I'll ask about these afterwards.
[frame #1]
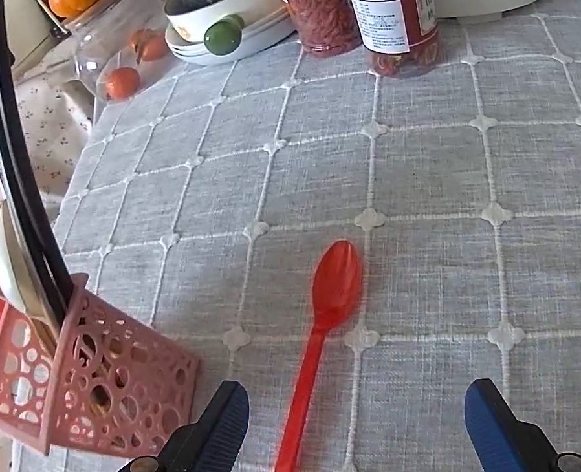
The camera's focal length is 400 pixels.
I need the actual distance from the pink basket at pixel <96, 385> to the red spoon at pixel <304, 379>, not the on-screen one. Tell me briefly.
Straight line: 4.0 inches.
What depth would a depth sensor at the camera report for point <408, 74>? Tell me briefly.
10.9 inches from the camera.
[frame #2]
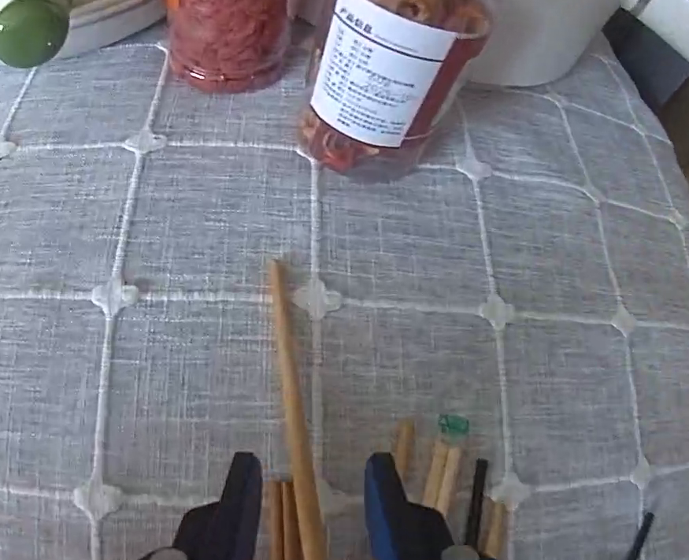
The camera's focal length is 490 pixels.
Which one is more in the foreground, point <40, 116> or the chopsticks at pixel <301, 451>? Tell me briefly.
The chopsticks at pixel <301, 451> is nearer the lens.
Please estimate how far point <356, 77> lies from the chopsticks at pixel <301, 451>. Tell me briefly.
4.9 inches or so.
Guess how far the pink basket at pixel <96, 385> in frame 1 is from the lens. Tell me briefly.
It's about 6.1 inches away.
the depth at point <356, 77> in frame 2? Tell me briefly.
Looks like 6.1 inches.
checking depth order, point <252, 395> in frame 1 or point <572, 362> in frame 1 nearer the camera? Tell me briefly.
Point <572, 362> in frame 1, it seems.
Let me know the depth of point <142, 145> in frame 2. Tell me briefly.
Roughly 7.4 inches from the viewpoint.
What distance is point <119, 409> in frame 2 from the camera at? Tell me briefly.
Estimated at 5.7 inches.
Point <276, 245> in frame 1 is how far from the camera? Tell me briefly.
I'd say 9.6 inches.
